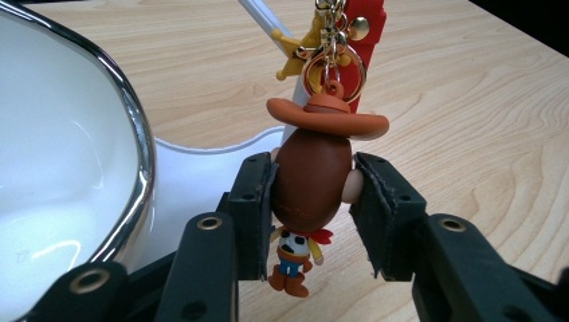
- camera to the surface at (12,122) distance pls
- About 12.2 centimeters
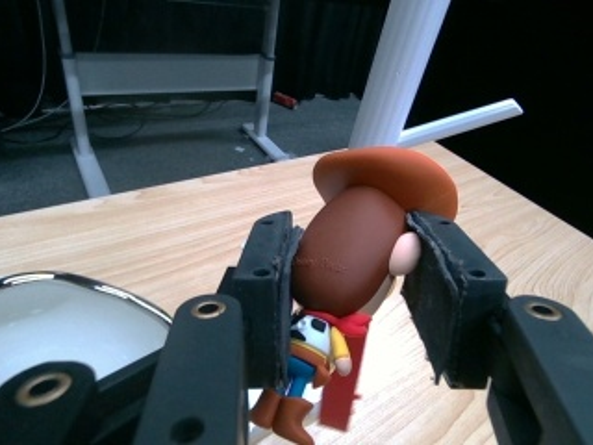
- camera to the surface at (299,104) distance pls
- About 251.3 centimeters
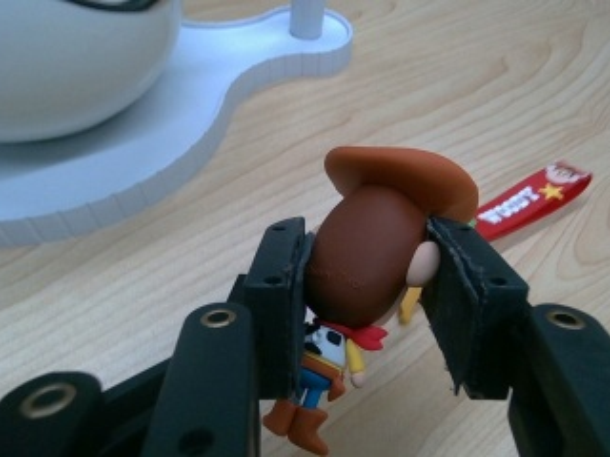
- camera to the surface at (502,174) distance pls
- About 20.6 centimeters
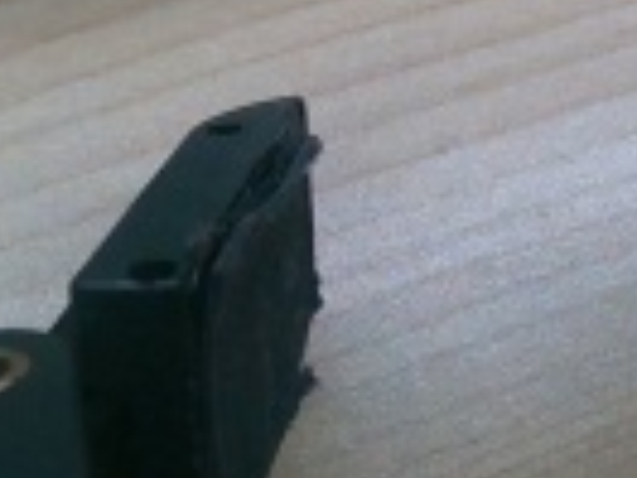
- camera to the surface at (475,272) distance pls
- About 12.1 centimeters
